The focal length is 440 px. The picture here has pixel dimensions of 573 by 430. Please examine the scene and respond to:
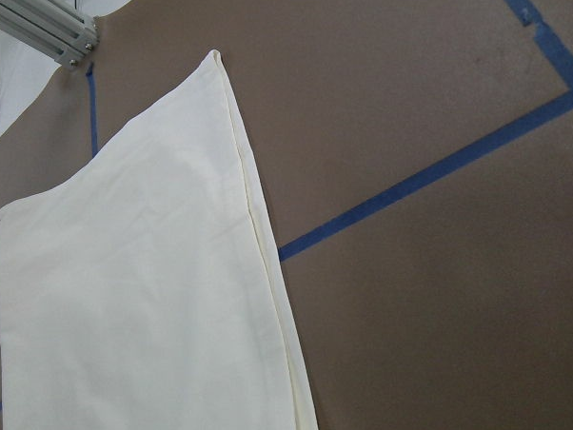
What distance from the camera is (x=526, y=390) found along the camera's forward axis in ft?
0.65

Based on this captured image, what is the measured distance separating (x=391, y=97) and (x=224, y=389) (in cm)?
22.2

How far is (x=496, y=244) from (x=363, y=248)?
75 millimetres

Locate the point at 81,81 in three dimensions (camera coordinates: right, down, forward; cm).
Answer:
(-25.8, -16.8, 55.7)

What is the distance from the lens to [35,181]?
556 millimetres

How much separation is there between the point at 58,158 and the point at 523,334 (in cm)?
52.5

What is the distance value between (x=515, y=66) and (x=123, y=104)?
0.39 m

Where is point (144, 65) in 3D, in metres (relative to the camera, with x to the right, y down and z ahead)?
(-0.154, -0.162, 0.479)

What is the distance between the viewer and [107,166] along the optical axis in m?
0.46

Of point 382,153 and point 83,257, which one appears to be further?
point 83,257

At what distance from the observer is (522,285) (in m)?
0.21

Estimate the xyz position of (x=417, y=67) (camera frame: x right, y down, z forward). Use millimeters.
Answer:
(83, -94, 281)

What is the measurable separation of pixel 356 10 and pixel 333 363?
0.25 m

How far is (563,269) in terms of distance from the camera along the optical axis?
8.02 inches

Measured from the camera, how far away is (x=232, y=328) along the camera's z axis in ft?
0.99

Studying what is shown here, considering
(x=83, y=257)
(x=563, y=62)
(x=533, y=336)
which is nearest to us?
(x=533, y=336)

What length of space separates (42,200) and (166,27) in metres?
0.23

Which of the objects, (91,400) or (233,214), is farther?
(91,400)

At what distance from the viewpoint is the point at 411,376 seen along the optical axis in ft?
0.76

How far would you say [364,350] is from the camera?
0.816 feet

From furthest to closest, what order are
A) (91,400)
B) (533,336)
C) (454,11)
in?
(91,400) → (454,11) → (533,336)

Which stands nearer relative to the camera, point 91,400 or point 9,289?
point 91,400

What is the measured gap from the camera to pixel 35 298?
1.504 ft
